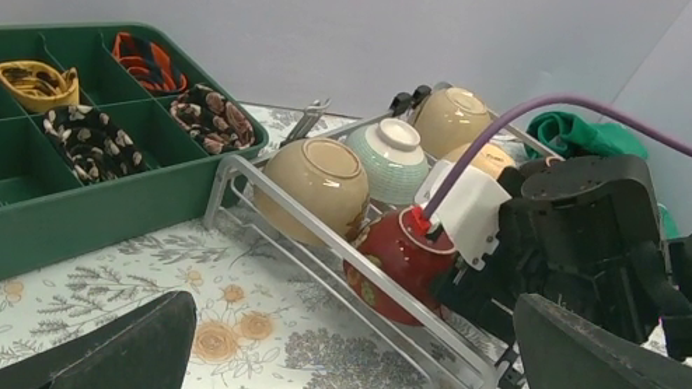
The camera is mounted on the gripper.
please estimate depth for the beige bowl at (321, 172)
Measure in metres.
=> 0.495 m
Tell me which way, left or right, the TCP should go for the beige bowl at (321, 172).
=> left
